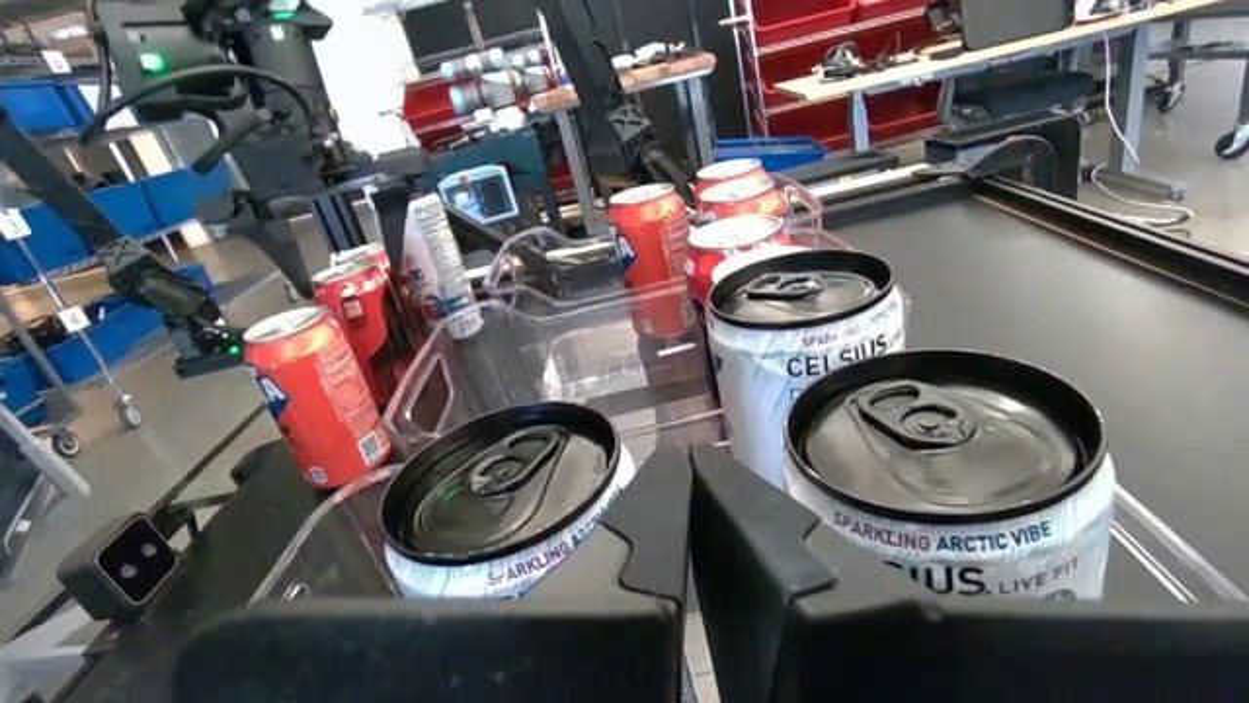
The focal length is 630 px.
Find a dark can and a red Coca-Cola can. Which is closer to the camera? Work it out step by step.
Dark can: at (951, 467), depth ≈ 10.9 cm
Red Coca-Cola can: at (748, 196), depth ≈ 43.2 cm
Comparison: 10.9 < 43.2
Answer: dark can
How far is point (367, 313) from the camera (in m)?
0.536
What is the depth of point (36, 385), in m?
3.299
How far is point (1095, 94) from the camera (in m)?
3.434
